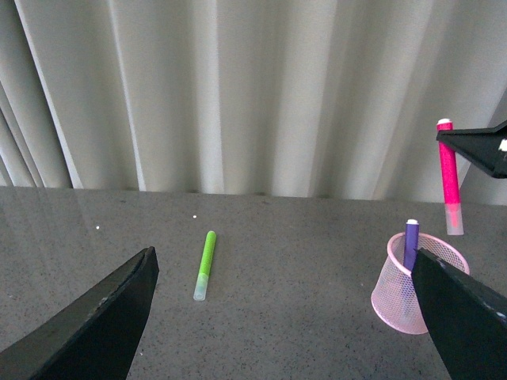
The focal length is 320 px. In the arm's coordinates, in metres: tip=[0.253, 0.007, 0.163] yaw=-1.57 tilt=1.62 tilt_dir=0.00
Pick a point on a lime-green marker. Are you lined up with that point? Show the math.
Lime-green marker: at (201, 285)
Where the gripper would land if lowered straight down: below the image
Error right in the image ≈ -0.073 m
Error up in the image ≈ 0.254 m
Image right, in the arm's axes = (cos(yaw), sin(yaw)) = (cos(-1.57), sin(-1.57)) = (0.001, -1.000)
Image up, in the arm's axes = (-sin(yaw), cos(yaw)) = (1.000, 0.001)
Move = error right × image right + error up × image up = -0.073 × (0.001, -1.000) + 0.254 × (1.000, 0.001) = (0.254, 0.073) m
Goal = tip + move = (0.253, 0.007) + (0.254, 0.073) = (0.507, 0.080) m
Distance to move = √(0.254² + 0.073²) = 0.264 m
Lined up (within 0.02 m)? 0.264 ≥ 0.02, so no
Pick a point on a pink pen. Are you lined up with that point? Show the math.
Pink pen: at (447, 156)
Where the gripper would land if lowered straight down: below the image
Error right in the image ≈ 0.175 m
Error up in the image ≈ 0.196 m
Image right, in the arm's axes = (cos(yaw), sin(yaw)) = (cos(-1.57), sin(-1.57)) = (0.001, -1.000)
Image up, in the arm's axes = (-sin(yaw), cos(yaw)) = (1.000, 0.001)
Move = error right × image right + error up × image up = 0.175 × (0.001, -1.000) + 0.196 × (1.000, 0.001) = (0.196, -0.175) m
Goal = tip + move = (0.253, 0.007) + (0.196, -0.175) = (0.449, -0.168) m
Distance to move = √(0.196² + (-0.175)²) = 0.263 m
Lined up (within 0.02 m)? 0.263 ≥ 0.02, so no
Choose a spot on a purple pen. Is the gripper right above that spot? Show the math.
Purple pen: at (413, 226)
Where the gripper would land if lowered straight down: below the image
Error right in the image ≈ 0.199 m
Error up in the image ≈ 0.254 m
Image right, in the arm's axes = (cos(yaw), sin(yaw)) = (cos(-1.57), sin(-1.57)) = (0.001, -1.000)
Image up, in the arm's axes = (-sin(yaw), cos(yaw)) = (1.000, 0.001)
Move = error right × image right + error up × image up = 0.199 × (0.001, -1.000) + 0.254 × (1.000, 0.001) = (0.254, -0.199) m
Goal = tip + move = (0.253, 0.007) + (0.254, -0.199) = (0.507, -0.192) m
Distance to move = √(0.254² + (-0.199)²) = 0.323 m
Lined up (within 0.02 m)? 0.323 ≥ 0.02, so no
